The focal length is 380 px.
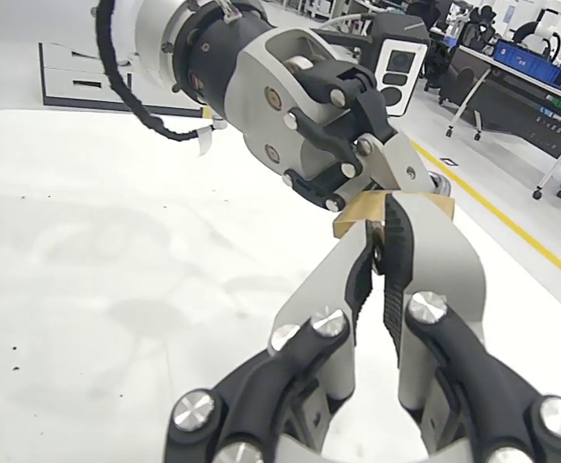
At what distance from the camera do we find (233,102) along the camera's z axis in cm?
19.7

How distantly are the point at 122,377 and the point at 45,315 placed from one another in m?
0.086

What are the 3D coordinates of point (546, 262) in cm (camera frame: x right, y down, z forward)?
(136.5, 17.2, 172.5)

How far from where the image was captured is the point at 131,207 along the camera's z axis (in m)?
0.428

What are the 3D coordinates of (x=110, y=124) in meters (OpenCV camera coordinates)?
(-0.247, -0.155, 0.584)

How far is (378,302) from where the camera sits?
1.155ft

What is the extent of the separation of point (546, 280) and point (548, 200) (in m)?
1.111

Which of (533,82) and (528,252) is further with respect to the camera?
(533,82)

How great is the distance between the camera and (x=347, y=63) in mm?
170

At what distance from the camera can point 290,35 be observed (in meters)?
0.182

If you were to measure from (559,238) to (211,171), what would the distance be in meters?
2.269

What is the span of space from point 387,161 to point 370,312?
0.694 ft

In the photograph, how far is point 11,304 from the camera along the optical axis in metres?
0.314

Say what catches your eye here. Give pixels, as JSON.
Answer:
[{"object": "key", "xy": [374, 231]}]

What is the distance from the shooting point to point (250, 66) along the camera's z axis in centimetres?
17.7

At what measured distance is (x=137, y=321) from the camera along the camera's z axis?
1.023ft

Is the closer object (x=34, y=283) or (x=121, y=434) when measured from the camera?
(x=121, y=434)

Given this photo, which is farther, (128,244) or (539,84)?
(539,84)
